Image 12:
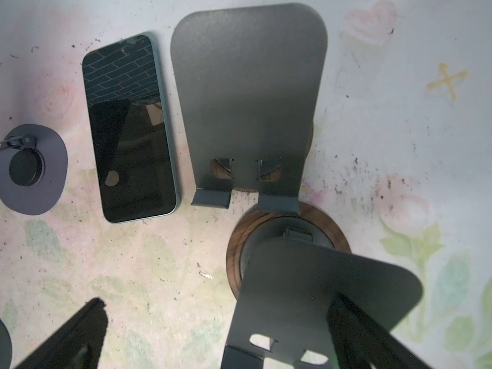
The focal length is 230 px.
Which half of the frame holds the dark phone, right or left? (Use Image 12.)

left

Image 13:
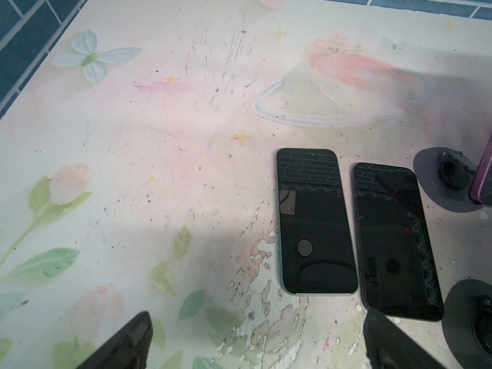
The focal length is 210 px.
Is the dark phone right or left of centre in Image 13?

right

